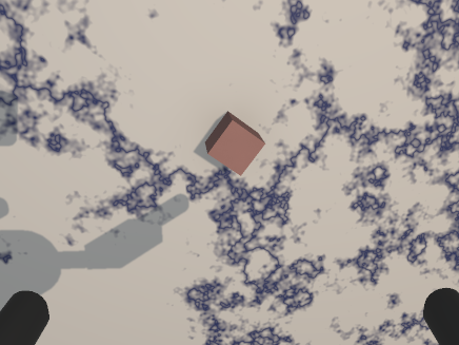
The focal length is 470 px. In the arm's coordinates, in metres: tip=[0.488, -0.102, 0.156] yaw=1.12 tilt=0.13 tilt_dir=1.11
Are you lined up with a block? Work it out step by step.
Block: pixel (234, 144)
Going straight down, the gripper lands at: (197, 123)
Offset right in the image ≈ 0.023 m
Offset up in the image ≈ -0.008 m
Image right, in the arm's axes = (cos(yaw), sin(yaw)) = (cos(1.12), sin(1.12)) = (0.436, 0.900)
Image up, in the arm's axes = (-sin(yaw), cos(yaw)) = (-0.900, 0.436)
Move = offset right · image right + offset up · image up = 0.023 · (0.436, 0.900) + (-0.008) · (-0.900, 0.436) = (0.017, 0.017) m
New position = tip + move = (0.488, -0.102) + (0.017, 0.017) = (0.505, -0.085) m
Length of the move = √(0.017² + 0.017²) = 0.024 m
Lined up (within 0.02 m)? 0.024 ≥ 0.02, so no
